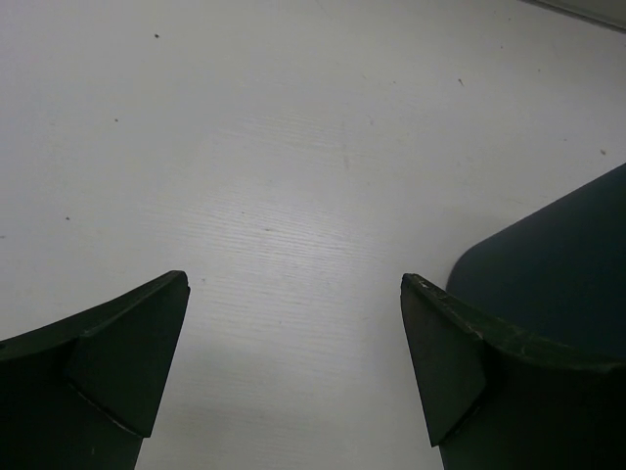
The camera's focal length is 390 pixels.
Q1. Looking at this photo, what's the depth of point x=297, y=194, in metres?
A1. 0.377 m

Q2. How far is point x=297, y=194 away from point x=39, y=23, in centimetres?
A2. 30.2 cm

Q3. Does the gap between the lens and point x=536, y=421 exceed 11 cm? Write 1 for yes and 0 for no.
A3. 0

